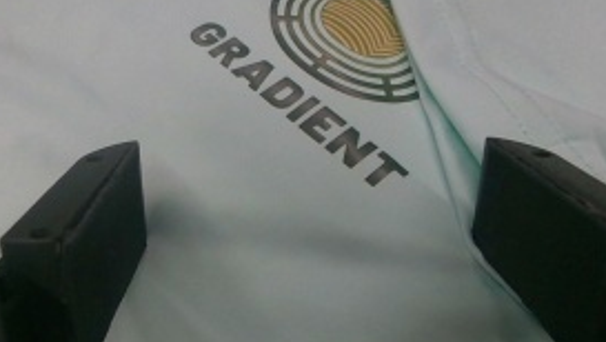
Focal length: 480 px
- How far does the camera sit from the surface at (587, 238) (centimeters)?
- I'd say 7.1 centimeters.
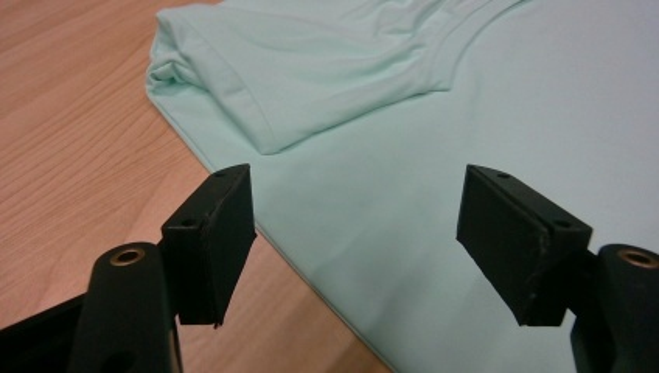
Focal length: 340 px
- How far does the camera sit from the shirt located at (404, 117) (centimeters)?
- I'd say 17.4 centimeters.
